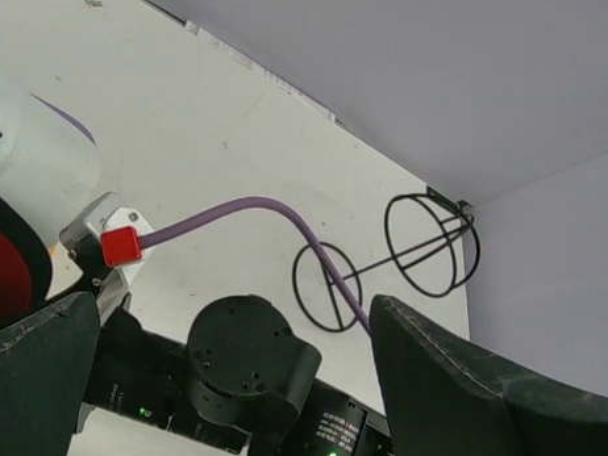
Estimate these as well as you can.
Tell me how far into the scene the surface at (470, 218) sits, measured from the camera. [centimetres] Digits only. 119.5
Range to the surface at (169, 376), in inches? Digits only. 12.2
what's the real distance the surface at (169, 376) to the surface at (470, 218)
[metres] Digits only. 0.999
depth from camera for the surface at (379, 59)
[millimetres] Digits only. 876
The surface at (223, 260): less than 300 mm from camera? No.
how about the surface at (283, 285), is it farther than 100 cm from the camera No.
